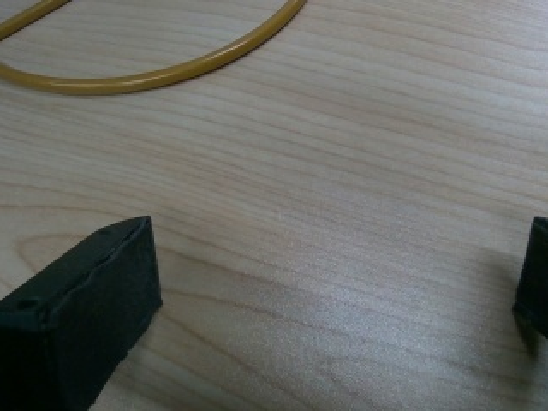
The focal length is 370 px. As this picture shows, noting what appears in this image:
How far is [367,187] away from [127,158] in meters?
0.079

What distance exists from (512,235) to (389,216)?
0.036 m

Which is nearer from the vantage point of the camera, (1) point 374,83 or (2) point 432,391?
(2) point 432,391

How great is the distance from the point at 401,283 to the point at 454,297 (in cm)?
1.5

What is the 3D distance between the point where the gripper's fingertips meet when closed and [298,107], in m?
0.044

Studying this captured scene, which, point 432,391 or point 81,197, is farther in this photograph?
point 81,197

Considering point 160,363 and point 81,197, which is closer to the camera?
point 160,363

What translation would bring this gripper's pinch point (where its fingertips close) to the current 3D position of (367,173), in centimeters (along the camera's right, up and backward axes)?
(1.1, 1.6, -0.4)

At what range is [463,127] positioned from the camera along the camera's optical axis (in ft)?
0.392

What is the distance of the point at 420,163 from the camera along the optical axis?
11.5cm

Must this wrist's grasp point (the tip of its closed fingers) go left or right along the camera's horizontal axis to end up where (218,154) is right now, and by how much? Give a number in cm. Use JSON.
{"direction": "left", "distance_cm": 3.6}

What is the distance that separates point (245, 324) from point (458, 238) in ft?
0.214

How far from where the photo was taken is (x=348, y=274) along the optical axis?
103mm

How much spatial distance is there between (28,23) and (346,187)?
0.153m

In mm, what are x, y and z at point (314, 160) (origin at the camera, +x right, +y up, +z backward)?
(13, 15, -119)

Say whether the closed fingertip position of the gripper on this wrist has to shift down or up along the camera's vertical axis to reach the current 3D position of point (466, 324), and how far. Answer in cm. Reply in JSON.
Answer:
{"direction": "down", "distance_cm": 2.5}

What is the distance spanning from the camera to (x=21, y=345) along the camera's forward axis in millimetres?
54

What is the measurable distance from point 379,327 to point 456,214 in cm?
4.1

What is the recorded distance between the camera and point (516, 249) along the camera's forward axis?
10.0 cm

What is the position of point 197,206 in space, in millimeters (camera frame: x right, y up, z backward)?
(-23, 0, -116)

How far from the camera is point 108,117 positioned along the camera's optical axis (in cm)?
13.5

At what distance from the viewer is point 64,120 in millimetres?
137

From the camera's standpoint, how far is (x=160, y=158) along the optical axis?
12.5 cm

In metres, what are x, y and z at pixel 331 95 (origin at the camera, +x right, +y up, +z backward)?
(0.020, 0.039, -0.129)

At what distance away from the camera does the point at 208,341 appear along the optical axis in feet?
0.330
